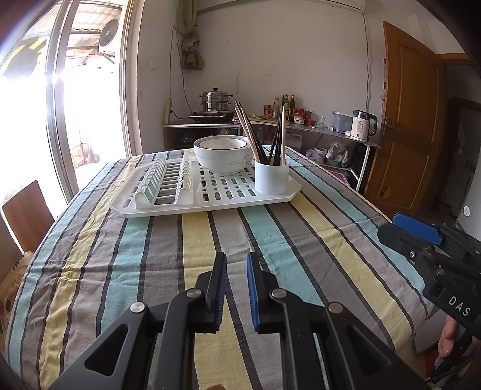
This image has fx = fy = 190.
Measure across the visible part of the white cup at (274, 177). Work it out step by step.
Physical size ≈ 6.5 cm
Edge pixels: (255, 177), (288, 178)
Size in the image = √((288 − 255)² + (178 − 177)²) = 33 px
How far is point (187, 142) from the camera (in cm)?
160.6
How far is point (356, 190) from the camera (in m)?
1.33
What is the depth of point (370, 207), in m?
0.36
